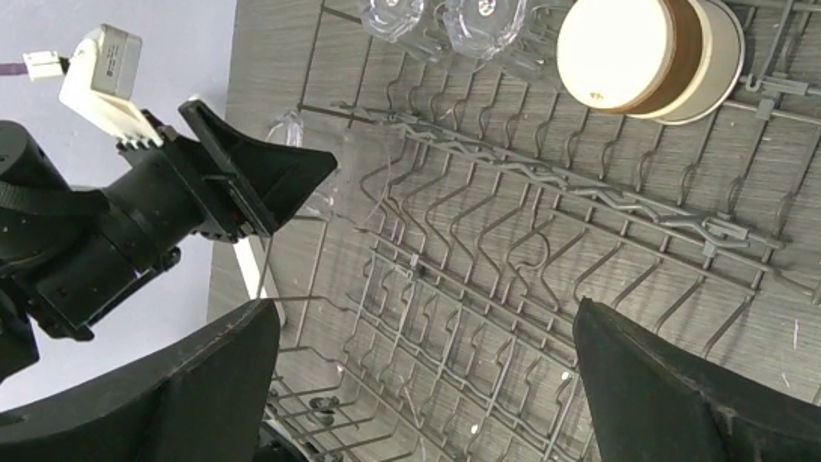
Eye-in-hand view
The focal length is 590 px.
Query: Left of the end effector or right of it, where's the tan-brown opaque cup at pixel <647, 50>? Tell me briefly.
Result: For the tan-brown opaque cup at pixel <647, 50>, it's right.
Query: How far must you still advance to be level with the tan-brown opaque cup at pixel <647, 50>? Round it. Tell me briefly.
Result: Approx. 18 centimeters.
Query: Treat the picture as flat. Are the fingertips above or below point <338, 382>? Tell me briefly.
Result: The fingertips appear above point <338, 382> in the picture.
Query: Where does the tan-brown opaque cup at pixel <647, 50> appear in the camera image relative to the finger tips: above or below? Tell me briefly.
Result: In the camera image, the tan-brown opaque cup at pixel <647, 50> is above the finger tips.
